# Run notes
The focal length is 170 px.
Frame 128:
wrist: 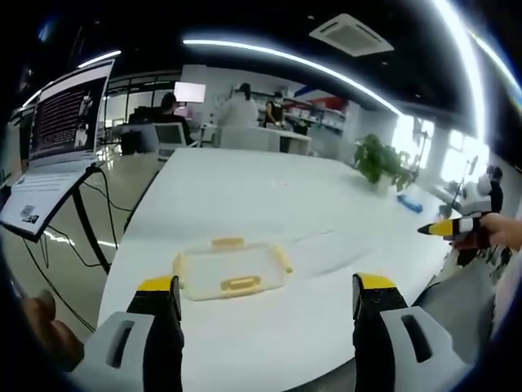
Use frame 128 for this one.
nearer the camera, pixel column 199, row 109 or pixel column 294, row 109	pixel column 199, row 109
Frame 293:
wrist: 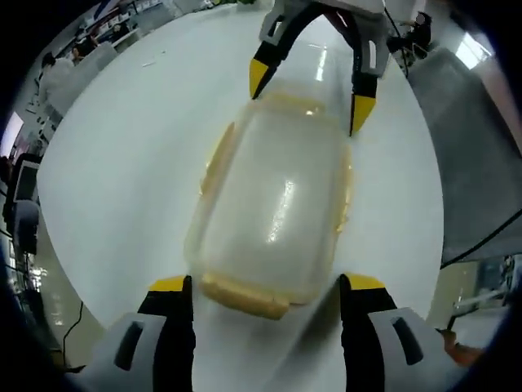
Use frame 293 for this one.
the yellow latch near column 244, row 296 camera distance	10.3 cm
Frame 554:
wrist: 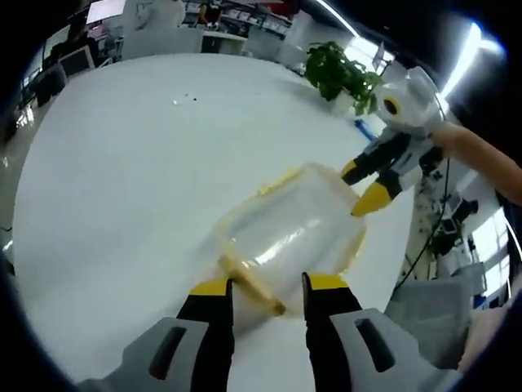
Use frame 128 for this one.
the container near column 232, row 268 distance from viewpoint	28.2 cm
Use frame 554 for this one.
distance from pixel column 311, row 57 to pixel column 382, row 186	63.8 cm
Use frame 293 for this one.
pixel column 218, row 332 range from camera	10.5 cm
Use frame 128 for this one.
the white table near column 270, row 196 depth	56.8 cm
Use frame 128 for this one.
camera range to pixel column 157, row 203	41.3 cm
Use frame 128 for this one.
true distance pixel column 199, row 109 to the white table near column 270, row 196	436.5 cm
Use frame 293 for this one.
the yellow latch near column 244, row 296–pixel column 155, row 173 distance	14.2 cm
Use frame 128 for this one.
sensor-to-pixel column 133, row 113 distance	310.9 cm
